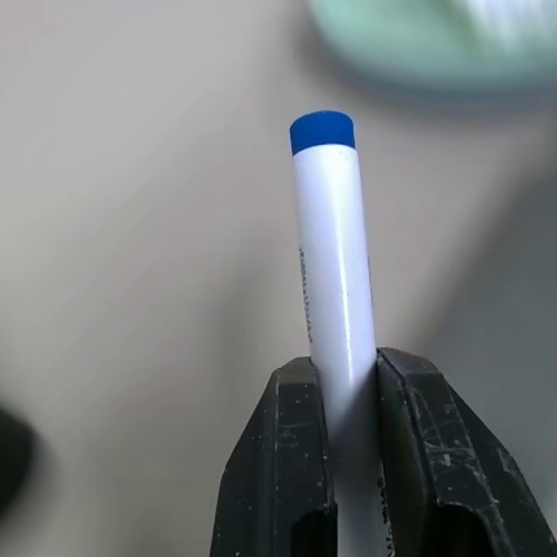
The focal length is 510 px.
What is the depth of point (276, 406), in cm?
7.7
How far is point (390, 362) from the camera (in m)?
0.089
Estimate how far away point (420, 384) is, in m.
0.080
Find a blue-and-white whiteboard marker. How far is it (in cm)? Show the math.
Location: (325, 161)
Edge pixels: (314, 365), (374, 359)
Size in pixels = √((374 - 314)² + (365 - 359)²) = 60 px
True size ≈ 1.1 cm
Distance from the camera = focal length × true size / size in pixels = 510 × 1.1 / 60 = 9.3 cm
